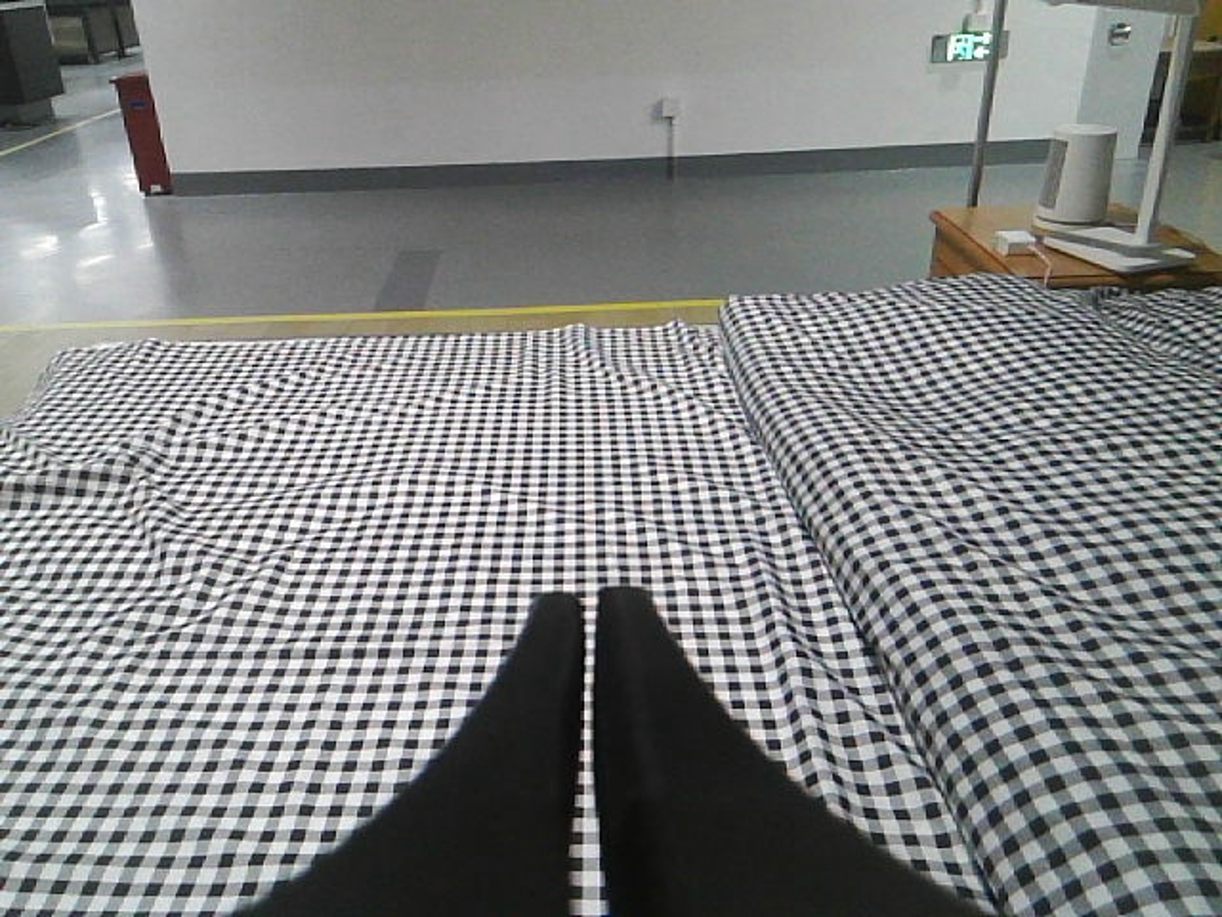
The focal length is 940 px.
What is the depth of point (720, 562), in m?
0.916
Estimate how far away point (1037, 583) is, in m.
0.745
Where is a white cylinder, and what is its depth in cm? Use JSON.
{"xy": [1075, 191], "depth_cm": 183.1}
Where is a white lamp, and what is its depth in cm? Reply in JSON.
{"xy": [1127, 253], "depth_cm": 168.1}
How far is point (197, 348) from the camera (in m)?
1.465
